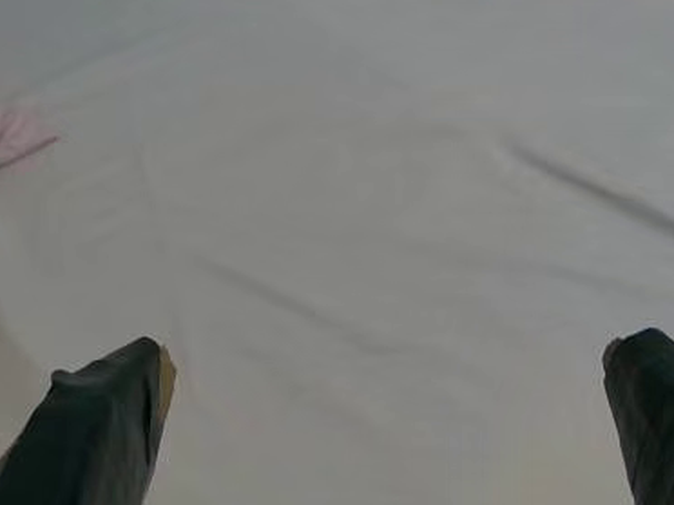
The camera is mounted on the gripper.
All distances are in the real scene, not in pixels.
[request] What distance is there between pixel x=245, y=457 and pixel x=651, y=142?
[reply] 439 millimetres
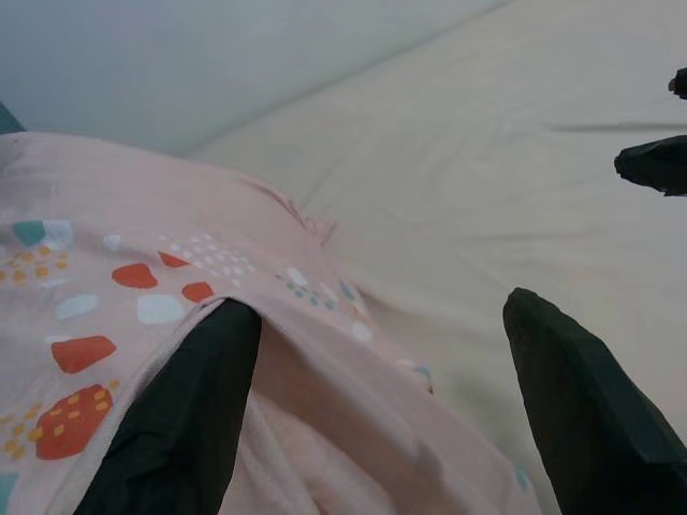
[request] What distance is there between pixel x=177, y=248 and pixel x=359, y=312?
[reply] 196 millimetres
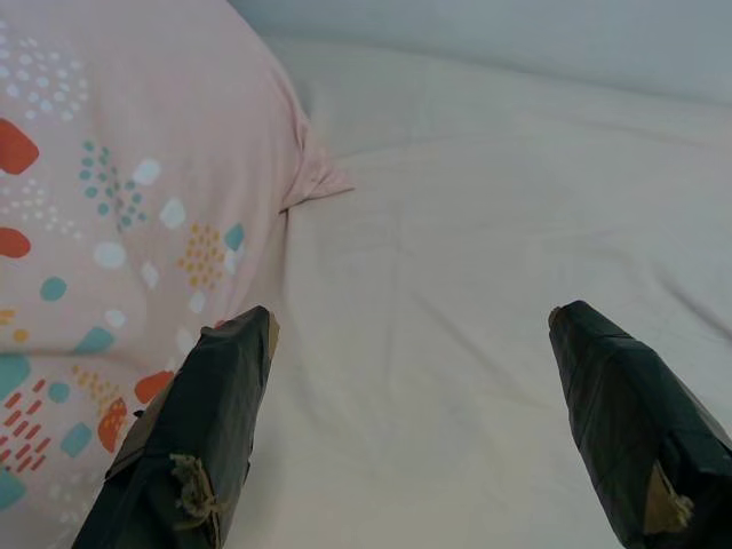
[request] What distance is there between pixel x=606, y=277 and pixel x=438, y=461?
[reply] 277 millimetres
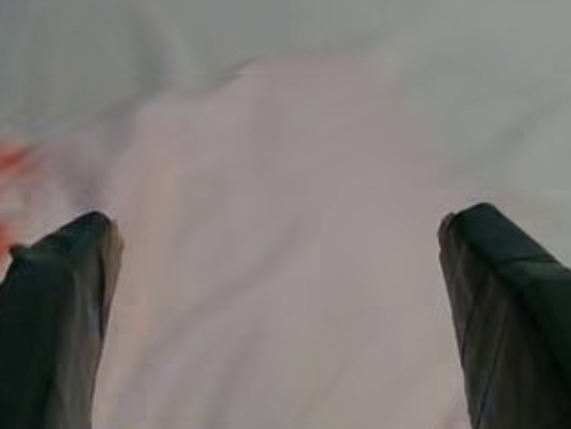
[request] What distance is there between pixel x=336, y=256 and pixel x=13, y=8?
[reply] 605 millimetres
